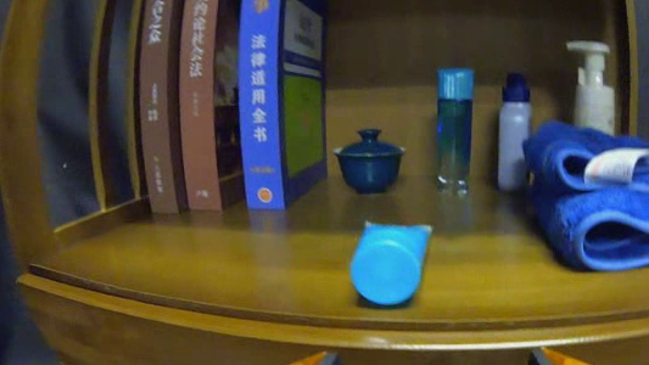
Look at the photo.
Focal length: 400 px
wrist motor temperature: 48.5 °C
- Point (576, 153) is how far from the brown books seen at (190, 91)? No need to be exact.
- about 0.32 metres
- In this picture, how far from the camera is the white pump bottle seen at (592, 88)? No need to be exact.
- about 0.33 metres
- Point (300, 337): more than 0.22 metres from the lens or not? Answer yes or no.
- no
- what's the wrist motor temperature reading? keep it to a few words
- 48.5 °c
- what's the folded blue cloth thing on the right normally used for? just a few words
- drying off or wiping
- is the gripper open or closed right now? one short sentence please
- the gripper is open.
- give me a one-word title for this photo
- shelf
